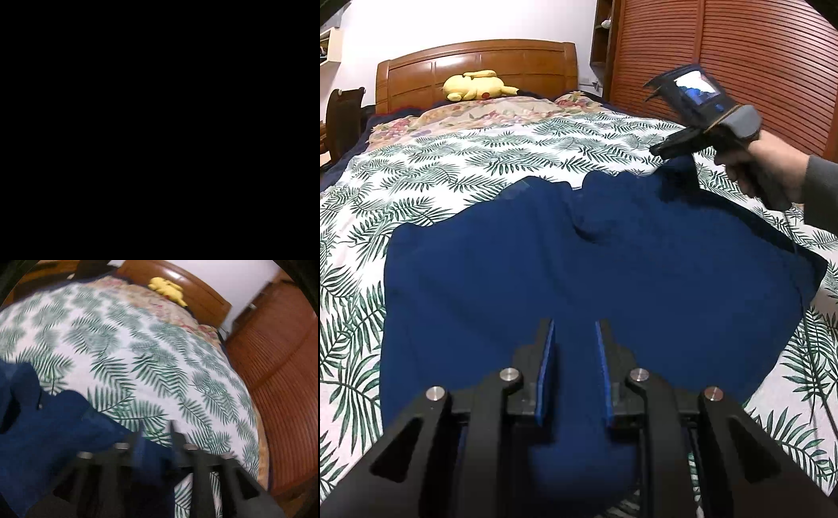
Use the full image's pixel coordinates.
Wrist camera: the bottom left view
- camera-to-point at <123, 322> distance (millimetres): 380
- measured depth of the point at <188, 428> (millimetres): 242
- Distance (the point at <188, 428>, the point at <166, 437>) (millimetres): 59
- measured depth of the point at <63, 346> (millimetres): 204
- the point at <250, 457> observed depth (millimetres): 250
- estimated depth of the point at <234, 364> (millimetres): 910
- the point at <250, 457> distance from the point at <234, 364> (millimetres): 901
- sensor-to-point at <242, 429> distance (millimetres): 300
